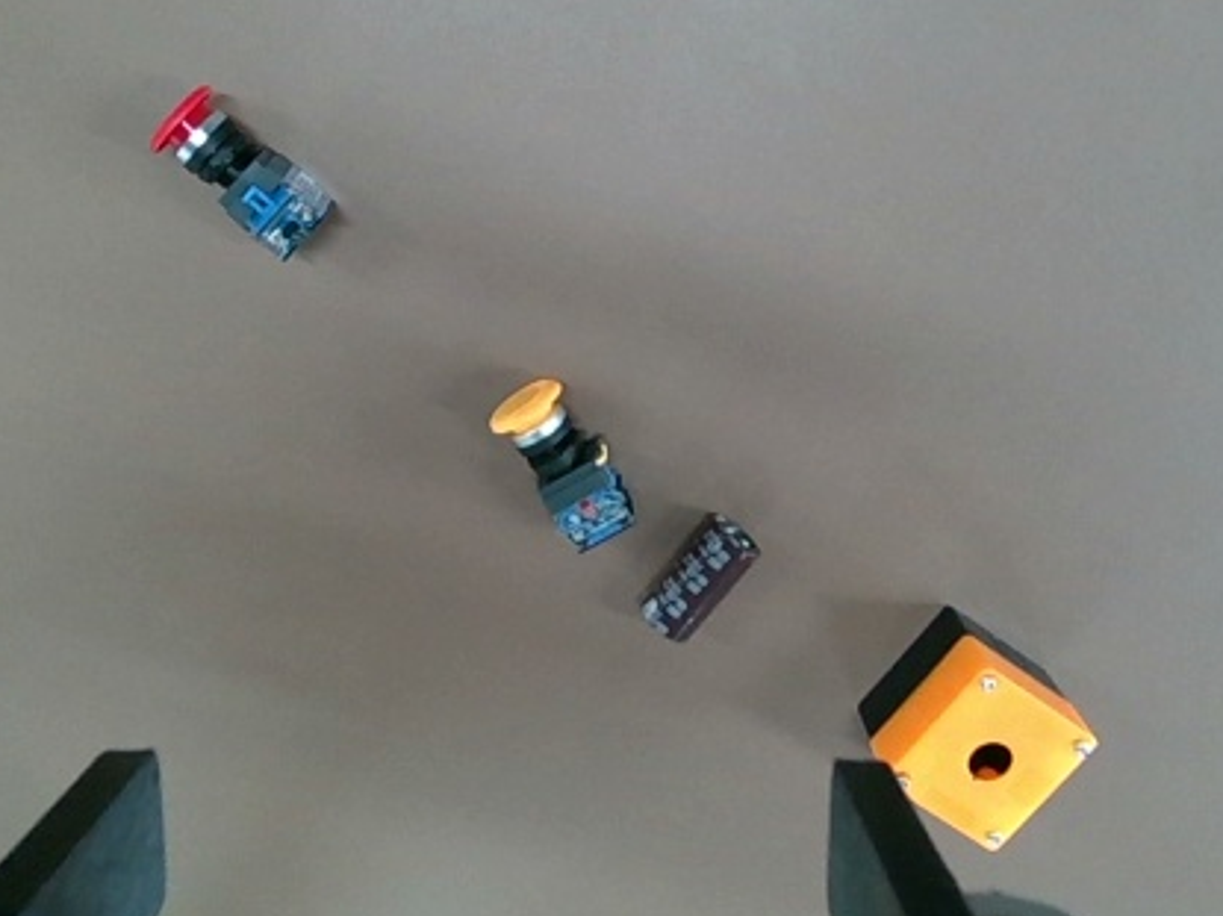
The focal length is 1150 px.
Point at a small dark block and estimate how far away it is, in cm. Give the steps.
Position in the image: (702, 575)
Opposite edges: (653, 630), (738, 528)
Span in pixels = sqrt((738 - 653)^2 + (630 - 528)^2) = 133 px
Physical span: about 6.6 cm
Depth = focal length * physical span / span in pixels = 1150 * 6.6 / 133 = 57.1 cm
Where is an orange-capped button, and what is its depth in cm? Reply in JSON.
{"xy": [561, 452], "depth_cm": 54.1}
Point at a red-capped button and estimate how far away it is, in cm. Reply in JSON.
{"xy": [234, 181], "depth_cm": 50.6}
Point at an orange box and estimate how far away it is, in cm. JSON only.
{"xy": [979, 726], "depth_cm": 53.5}
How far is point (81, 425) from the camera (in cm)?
57.0
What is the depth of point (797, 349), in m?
0.55
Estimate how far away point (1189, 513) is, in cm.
57.2
